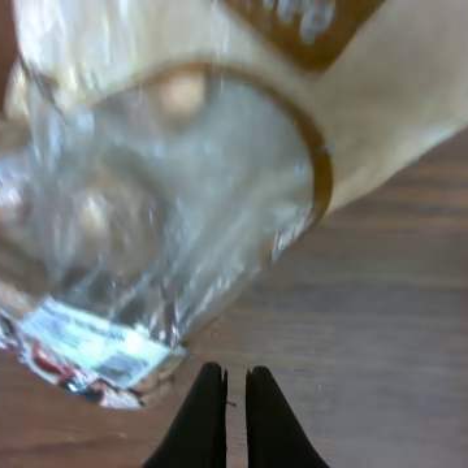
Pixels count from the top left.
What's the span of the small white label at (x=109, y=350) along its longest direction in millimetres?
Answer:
The longest visible dimension of the small white label at (x=109, y=350) is 48 mm.
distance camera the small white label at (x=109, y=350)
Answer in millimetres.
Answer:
Seen from the camera, the small white label at (x=109, y=350) lies at a depth of 157 mm.
